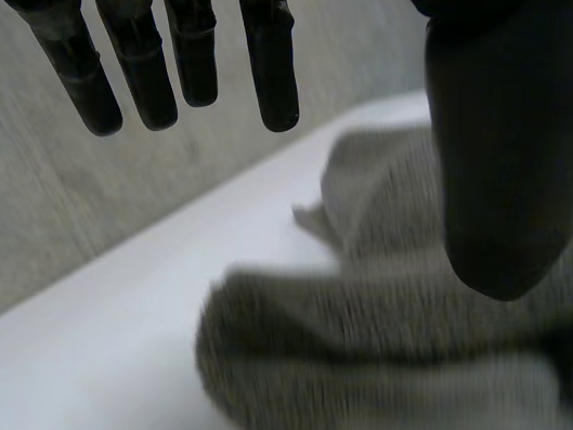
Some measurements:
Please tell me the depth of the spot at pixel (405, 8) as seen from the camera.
41.6 inches

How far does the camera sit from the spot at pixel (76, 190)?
21.5 inches

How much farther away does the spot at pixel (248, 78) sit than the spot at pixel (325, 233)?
13.5 inches

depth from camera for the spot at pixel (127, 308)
15.9 inches

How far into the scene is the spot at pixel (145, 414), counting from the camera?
10.5 inches

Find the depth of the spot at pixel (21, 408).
12.1 inches

